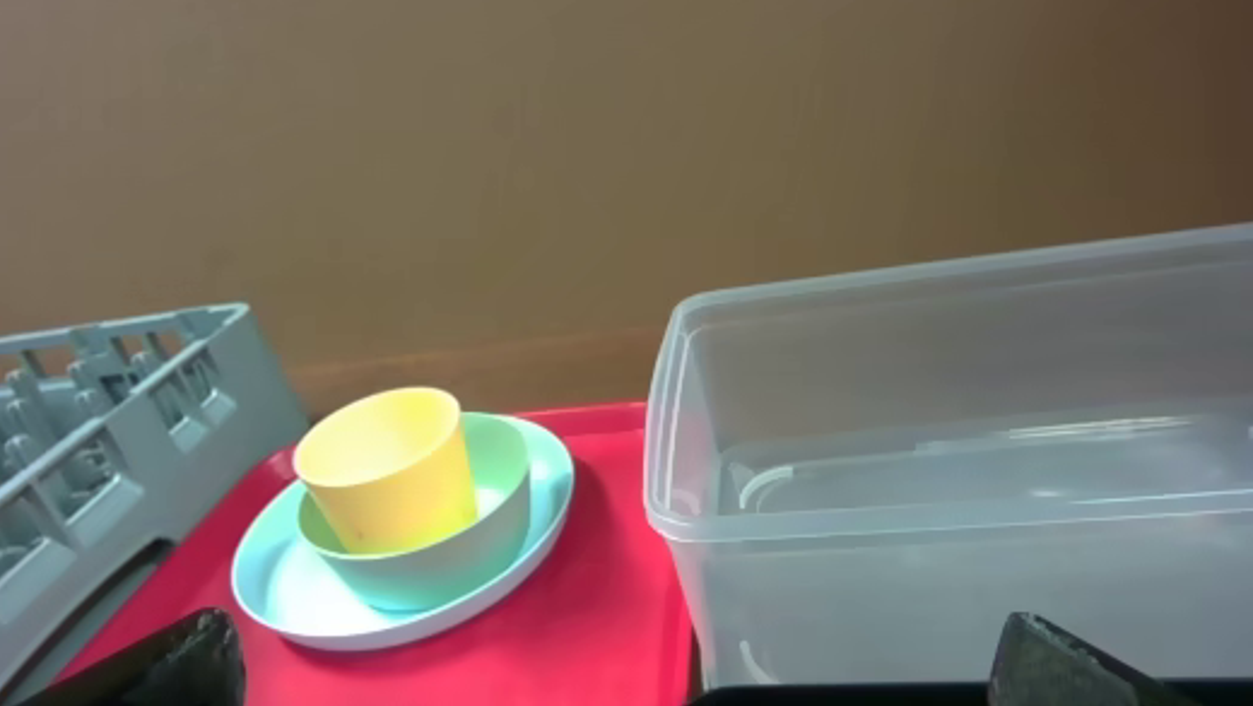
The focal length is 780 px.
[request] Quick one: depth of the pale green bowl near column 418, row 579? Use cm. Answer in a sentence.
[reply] In camera coordinates, the pale green bowl near column 418, row 579 has a depth of 34.6 centimeters.
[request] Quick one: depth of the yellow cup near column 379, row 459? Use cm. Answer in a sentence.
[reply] In camera coordinates, the yellow cup near column 379, row 459 has a depth of 34.8 centimeters.
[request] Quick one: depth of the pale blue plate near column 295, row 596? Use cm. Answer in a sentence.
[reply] In camera coordinates, the pale blue plate near column 295, row 596 has a depth of 39.6 centimeters.
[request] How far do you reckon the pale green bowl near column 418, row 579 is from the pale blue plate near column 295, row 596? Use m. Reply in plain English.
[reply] Straight-line distance, the pale green bowl near column 418, row 579 to the pale blue plate near column 295, row 596: 0.094 meters.
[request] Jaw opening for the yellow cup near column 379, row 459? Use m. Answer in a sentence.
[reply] Width-wise, the yellow cup near column 379, row 459 comes in at 0.067 meters.
